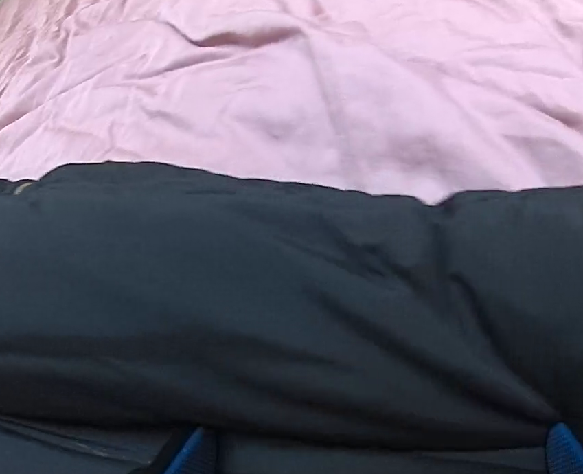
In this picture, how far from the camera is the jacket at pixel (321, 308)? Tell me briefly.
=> About 103 mm.
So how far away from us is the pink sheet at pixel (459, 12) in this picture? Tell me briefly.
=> About 214 mm.
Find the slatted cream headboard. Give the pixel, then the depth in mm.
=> There isn't a slatted cream headboard in this view.
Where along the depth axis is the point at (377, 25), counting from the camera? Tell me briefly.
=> The depth is 229 mm.
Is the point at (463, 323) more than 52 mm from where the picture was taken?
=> yep
